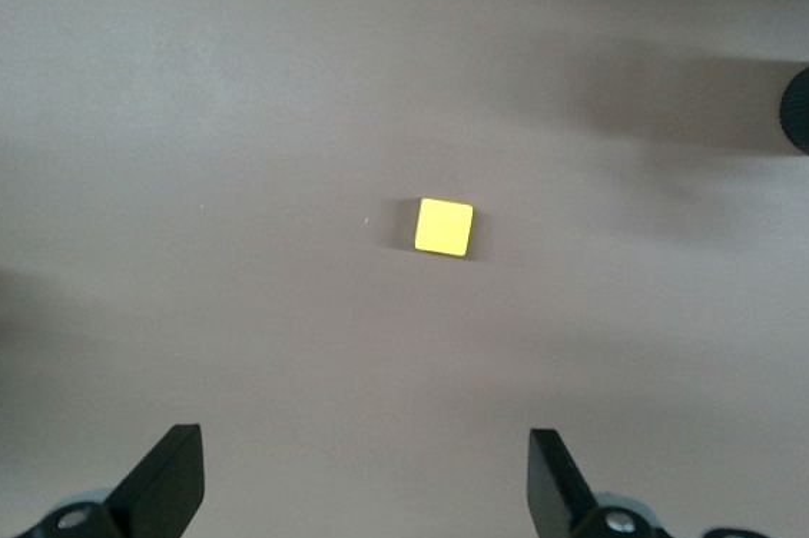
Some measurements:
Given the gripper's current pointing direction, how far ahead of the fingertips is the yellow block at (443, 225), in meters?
0.379 m
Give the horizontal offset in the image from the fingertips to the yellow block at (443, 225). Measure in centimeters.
4.9 cm right
